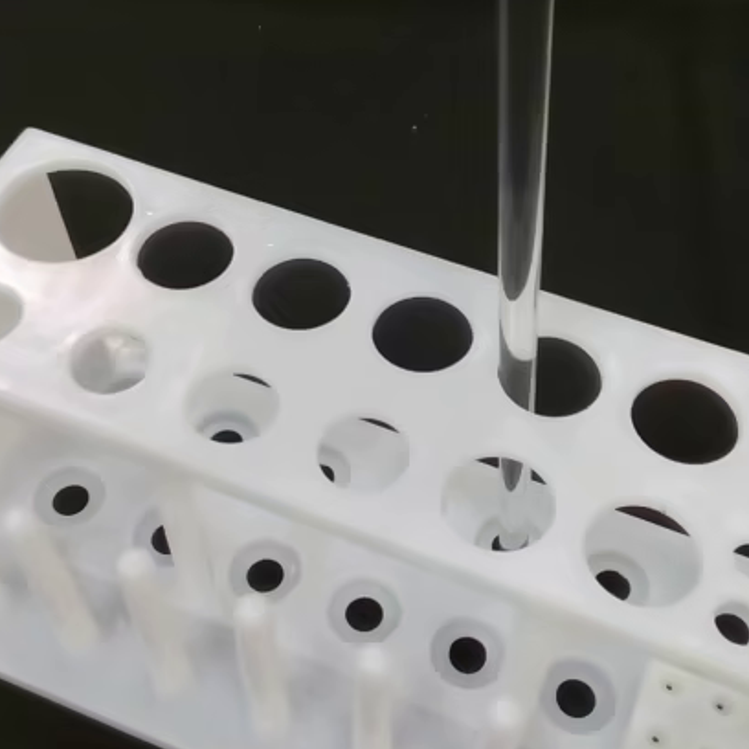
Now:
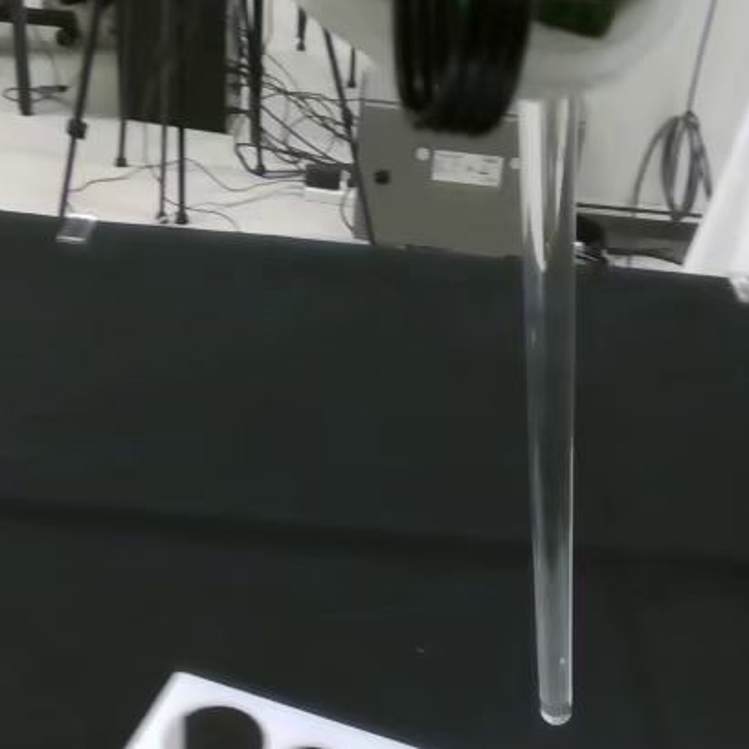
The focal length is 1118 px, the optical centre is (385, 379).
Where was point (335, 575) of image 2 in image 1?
[319, 40]
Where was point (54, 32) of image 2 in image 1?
out of view
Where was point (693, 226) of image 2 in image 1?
out of view
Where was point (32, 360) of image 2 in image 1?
out of view
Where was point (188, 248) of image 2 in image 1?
out of view
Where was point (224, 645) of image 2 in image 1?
[173, 121]
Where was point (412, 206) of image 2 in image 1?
out of view
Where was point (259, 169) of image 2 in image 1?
out of view
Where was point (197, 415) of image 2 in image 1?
out of view
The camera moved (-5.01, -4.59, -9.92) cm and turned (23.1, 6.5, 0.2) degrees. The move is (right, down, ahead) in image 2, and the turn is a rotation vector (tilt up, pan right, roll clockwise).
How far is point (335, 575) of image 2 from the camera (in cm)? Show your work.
In image 1: (319, 40)
Lens distortion: small
Corrected for the turn = (319, 40) rotated by (-23.1, -6.5, -0.2) degrees = (193, 501)
Disparity in x = 193 - 335 = -142 px
Pixels from centre = 193 - 385 = -192 px
Depth = (focal length * move right - pixels from centre * move ahead) / disparity = (1118 * (-5.01) - (-192) * (-9.92)) / (-142) = (-5601.18 - 1904.64) / (-142) = -7505.82 / (-142) = 52.9 cm
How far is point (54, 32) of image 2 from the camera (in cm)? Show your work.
In image 1: out of view, so can't triangulate
Depth ~ 330.7 cm
